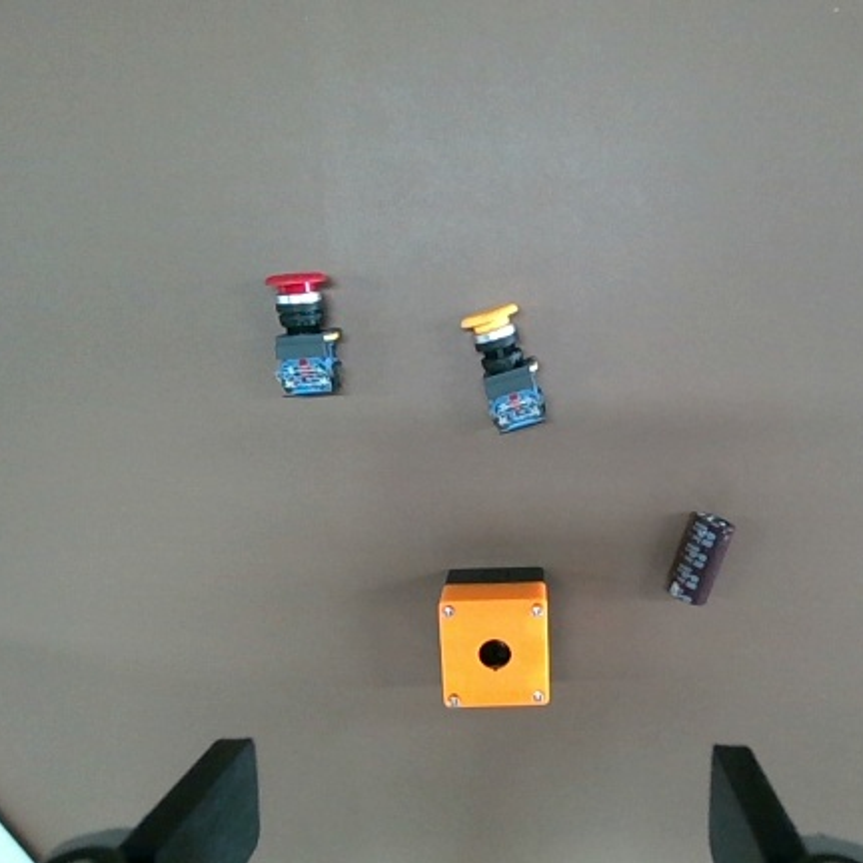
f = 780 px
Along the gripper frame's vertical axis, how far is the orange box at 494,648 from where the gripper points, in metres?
down 0.101 m
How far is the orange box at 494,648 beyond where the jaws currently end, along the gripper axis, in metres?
0.372 m
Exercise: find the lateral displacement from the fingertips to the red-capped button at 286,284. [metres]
left 0.149 m
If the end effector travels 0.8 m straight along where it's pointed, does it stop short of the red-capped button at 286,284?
no
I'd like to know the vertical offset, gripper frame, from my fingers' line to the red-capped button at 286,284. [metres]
up 0.147 m
